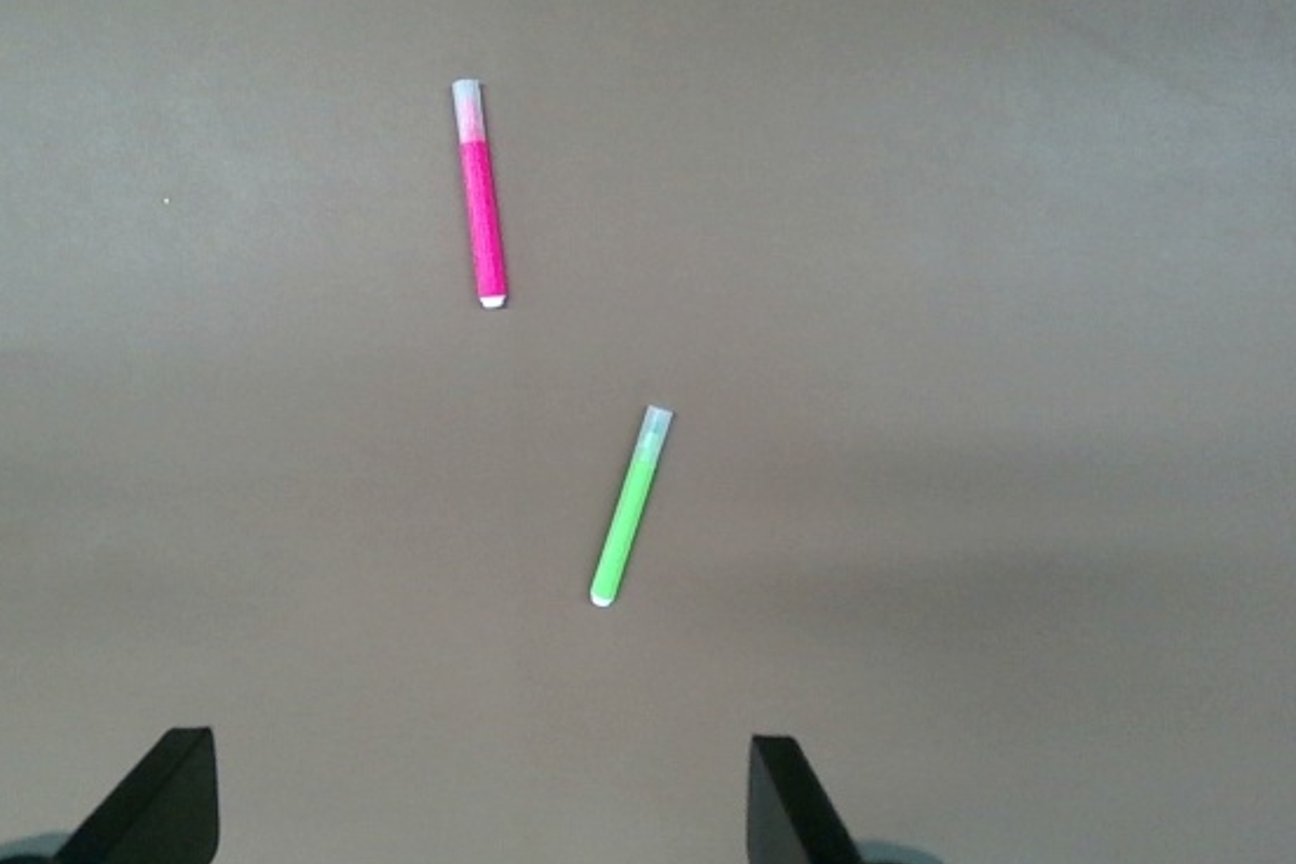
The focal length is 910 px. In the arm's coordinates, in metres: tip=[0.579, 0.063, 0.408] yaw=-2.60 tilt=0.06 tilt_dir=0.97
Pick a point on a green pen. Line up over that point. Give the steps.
Green pen: pixel (657, 417)
Spot straight below the gripper: (563, 431)
Error right in the image ≈ 0.058 m
Error up in the image ≈ 0.009 m
Image right, in the arm's axes = (cos(yaw), sin(yaw)) = (cos(-2.60), sin(-2.60)) = (-0.857, -0.516)
Image up, in the arm's axes = (-sin(yaw), cos(yaw)) = (0.516, -0.857)
Move = error right · image right + error up · image up = 0.058 · (-0.857, -0.516) + 0.009 · (0.516, -0.857) = (-0.045, -0.038) m
Target = tip + move = (0.579, 0.063) + (-0.045, -0.038) = (0.534, 0.025) m
Length of the move = √((-0.045)² + (-0.038)²) = 0.059 m
Lined up already (within 0.02 m)? 0.059 ≥ 0.02, so no
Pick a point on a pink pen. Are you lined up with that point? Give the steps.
Pink pen: pixel (465, 90)
Spot straight below the gripper: (563, 431)
Error right in the image ≈ -0.056 m
Error up in the image ≈ 0.204 m
Image right, in the arm's axes = (cos(yaw), sin(yaw)) = (cos(-2.60), sin(-2.60)) = (-0.857, -0.516)
Image up, in the arm's axes = (-sin(yaw), cos(yaw)) = (0.516, -0.857)
Move = error right · image right + error up · image up = -0.056 · (-0.857, -0.516) + 0.204 · (0.516, -0.857) = (0.153, -0.146) m
Target = tip + move = (0.579, 0.063) + (0.153, -0.146) = (0.732, -0.083) m
Length of the move = √(0.153² + (-0.146)²) = 0.211 m
Lined up (within 0.02 m)? 0.211 ≥ 0.02, so no
